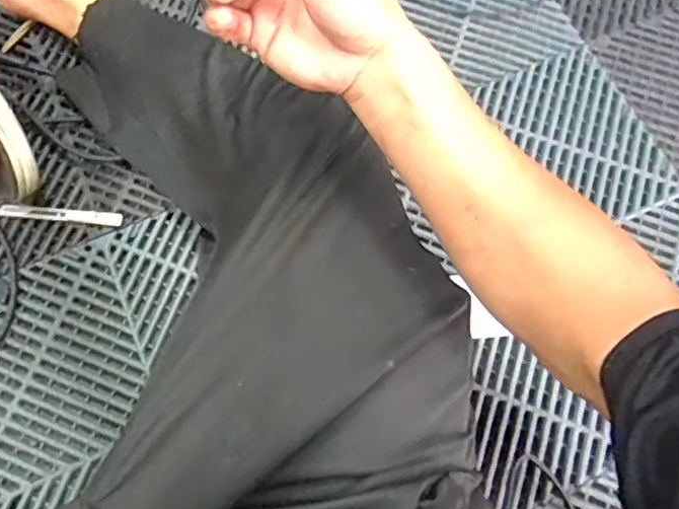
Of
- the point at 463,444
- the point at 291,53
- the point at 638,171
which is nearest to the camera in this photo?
the point at 291,53

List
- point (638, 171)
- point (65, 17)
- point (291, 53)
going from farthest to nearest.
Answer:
point (638, 171) > point (65, 17) > point (291, 53)

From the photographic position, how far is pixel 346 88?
358 millimetres

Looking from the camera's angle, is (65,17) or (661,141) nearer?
(65,17)

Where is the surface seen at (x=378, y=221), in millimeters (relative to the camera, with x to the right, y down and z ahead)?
(29, -26, 466)

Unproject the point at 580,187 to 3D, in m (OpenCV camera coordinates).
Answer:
(0.257, -0.075, 0.679)

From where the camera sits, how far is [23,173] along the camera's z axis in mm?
534

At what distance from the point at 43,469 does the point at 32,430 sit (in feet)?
0.120

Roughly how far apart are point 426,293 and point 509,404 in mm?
210

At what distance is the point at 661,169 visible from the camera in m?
0.684

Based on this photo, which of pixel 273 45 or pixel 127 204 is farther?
pixel 127 204

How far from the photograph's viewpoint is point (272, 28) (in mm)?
355

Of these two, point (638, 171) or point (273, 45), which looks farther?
point (638, 171)

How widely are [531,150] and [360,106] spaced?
375 mm

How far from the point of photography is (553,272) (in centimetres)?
36.1

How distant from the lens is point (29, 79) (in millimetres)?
643

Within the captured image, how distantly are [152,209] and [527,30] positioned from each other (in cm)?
48.0

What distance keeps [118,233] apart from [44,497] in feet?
0.818

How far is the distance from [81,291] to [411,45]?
42.2cm

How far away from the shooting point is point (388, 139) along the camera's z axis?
14.70 inches

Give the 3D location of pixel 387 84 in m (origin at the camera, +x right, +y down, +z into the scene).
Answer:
(0.028, -0.100, 0.351)

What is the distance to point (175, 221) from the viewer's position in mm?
624

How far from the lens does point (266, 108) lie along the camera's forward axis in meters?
0.492
